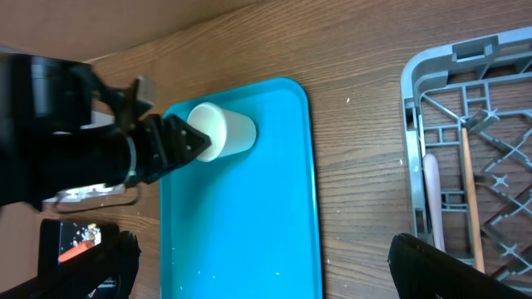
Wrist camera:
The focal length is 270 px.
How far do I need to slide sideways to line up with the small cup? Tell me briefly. Estimate: 4.6 centimetres to the left.
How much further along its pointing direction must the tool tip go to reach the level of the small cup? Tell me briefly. Looks like 26.2 centimetres.
